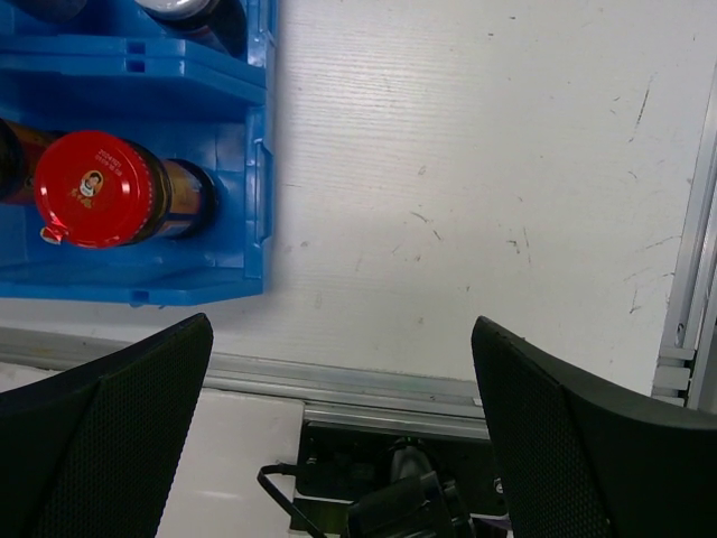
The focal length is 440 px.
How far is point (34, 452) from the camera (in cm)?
6.9
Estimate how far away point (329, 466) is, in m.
0.406
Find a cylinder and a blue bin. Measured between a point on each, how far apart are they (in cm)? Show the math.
Cylinder: pixel (105, 193), depth ≈ 24.4 cm
Blue bin: pixel (108, 72), depth ≈ 26.1 cm
Gap in the image plane ≈ 7.7 cm
Depth gap = 26.1 − 24.4 = 1.7 cm
Total distance = √(gap in the image plane² + depth gap²) = √(7.7² + 1.7²) = 7.9 cm
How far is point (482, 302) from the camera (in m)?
0.388
